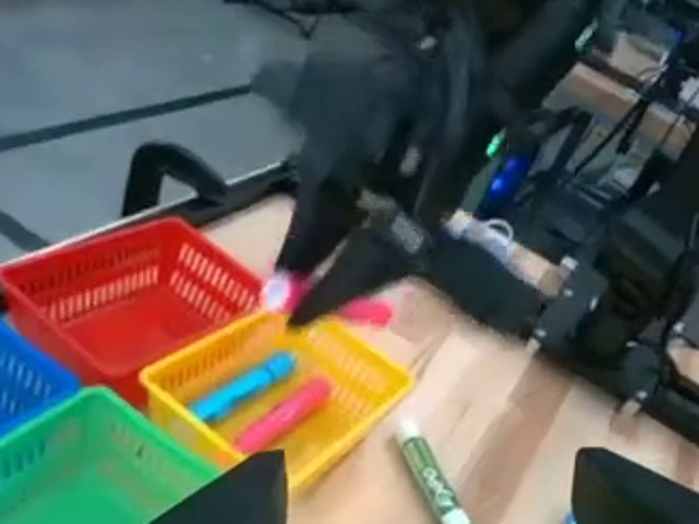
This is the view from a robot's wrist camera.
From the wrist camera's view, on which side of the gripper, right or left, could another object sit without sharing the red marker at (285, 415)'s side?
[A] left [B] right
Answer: B
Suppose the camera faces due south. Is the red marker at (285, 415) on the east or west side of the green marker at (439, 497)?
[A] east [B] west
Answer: A
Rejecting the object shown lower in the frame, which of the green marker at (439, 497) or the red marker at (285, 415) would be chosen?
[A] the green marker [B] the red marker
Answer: B
